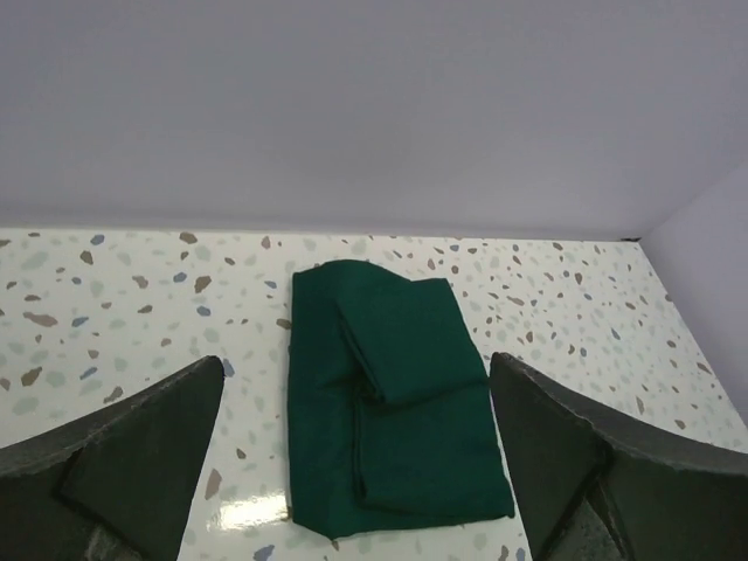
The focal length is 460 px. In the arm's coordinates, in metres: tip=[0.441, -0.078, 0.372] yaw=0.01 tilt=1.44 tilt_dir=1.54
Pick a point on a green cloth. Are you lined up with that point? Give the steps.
Green cloth: at (393, 447)
Going straight down, the gripper lands at: (248, 509)
Gap right in the picture ≈ 0.137 m
Gap up in the picture ≈ 0.062 m
Picture right, in the arm's axes = (cos(yaw), sin(yaw)) = (cos(0.01), sin(0.01)) = (1.000, 0.010)
Picture up, in the arm's axes = (-sin(yaw), cos(yaw)) = (-0.010, 1.000)
Move = gap right × picture right + gap up × picture up = 0.137 × (1.000, 0.010) + 0.062 × (-0.010, 1.000) = (0.136, 0.063) m
Goal = tip + move = (0.441, -0.078) + (0.136, 0.063) = (0.577, -0.015) m
Length of the move = √(0.136² + 0.063²) = 0.150 m
Lined up (within 0.02 m)? 0.150 ≥ 0.02, so no
